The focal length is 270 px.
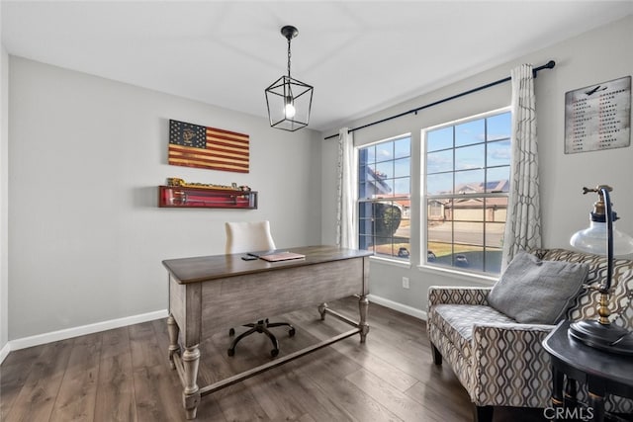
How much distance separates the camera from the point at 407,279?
3.18 meters

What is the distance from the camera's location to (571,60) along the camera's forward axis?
207 cm

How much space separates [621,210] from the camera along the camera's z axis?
1855mm

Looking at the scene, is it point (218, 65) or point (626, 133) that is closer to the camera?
point (626, 133)

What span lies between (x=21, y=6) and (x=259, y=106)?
2055mm

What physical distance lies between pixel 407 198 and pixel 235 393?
8.55 ft

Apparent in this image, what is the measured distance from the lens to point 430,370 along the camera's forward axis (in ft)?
6.68

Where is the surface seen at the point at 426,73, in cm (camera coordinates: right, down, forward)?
(107, -134, 266)

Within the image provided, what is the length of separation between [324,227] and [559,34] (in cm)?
332

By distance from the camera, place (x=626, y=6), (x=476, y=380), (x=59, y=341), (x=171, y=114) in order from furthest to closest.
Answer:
1. (x=171, y=114)
2. (x=59, y=341)
3. (x=626, y=6)
4. (x=476, y=380)

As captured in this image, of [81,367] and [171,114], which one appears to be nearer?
[81,367]

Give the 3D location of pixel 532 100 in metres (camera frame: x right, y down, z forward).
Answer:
(1.72, -0.88, 2.18)

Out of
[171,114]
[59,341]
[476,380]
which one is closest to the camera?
[476,380]

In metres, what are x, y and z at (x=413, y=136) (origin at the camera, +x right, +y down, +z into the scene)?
(1.12, -0.86, 3.16)

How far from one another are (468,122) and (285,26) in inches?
77.7

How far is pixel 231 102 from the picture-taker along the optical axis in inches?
130

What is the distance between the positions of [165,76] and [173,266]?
198cm

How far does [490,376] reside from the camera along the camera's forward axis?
141cm

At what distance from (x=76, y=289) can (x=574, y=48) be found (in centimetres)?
468

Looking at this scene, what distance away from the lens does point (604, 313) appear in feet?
3.97

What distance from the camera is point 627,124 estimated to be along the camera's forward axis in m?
1.82

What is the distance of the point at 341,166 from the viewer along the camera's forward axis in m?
3.91

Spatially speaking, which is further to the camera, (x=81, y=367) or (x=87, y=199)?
(x=87, y=199)
